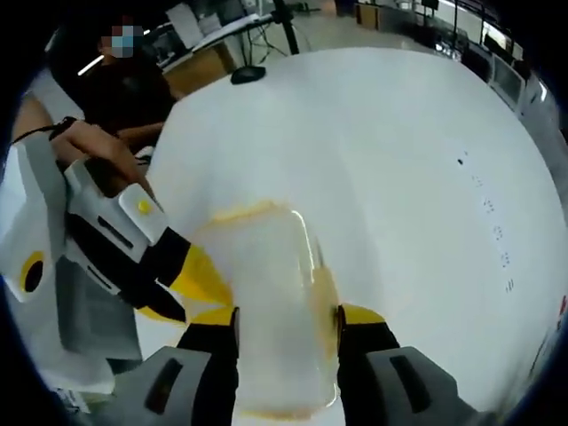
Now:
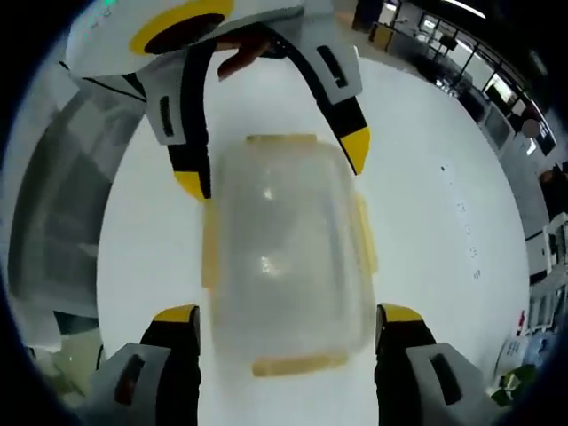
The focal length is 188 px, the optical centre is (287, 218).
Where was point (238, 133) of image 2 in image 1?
[223, 188]
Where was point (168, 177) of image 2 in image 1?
hidden
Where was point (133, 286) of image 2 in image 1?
[164, 337]
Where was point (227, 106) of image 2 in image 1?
[212, 157]
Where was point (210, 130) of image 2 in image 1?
[200, 188]
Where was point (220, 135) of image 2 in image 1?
[208, 193]
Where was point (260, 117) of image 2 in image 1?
[242, 163]
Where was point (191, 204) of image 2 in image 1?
hidden
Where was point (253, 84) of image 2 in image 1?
[233, 122]
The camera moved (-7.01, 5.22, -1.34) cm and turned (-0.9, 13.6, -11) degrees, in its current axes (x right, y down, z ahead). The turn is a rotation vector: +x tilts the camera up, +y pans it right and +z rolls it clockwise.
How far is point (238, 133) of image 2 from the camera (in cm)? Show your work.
Match in image 1: (223, 188)
Lens distortion: too large to triangulate
Estimated depth ~ 24.6 cm
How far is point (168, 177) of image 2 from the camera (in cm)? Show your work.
Match in image 1: hidden, so can't triangulate
Estimated depth ~ 21.3 cm
